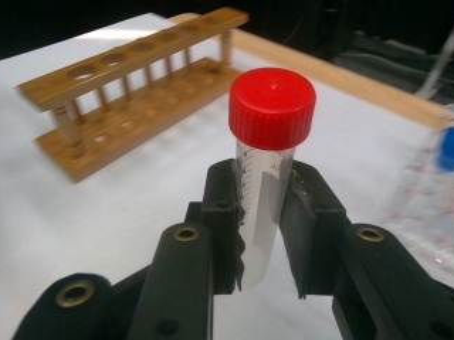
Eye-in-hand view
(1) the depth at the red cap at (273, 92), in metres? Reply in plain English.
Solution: From the viewpoint of this photo, the red cap at (273, 92) is 0.059 metres away.
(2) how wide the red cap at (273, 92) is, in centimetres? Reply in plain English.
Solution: The red cap at (273, 92) is approximately 1.6 centimetres in width.
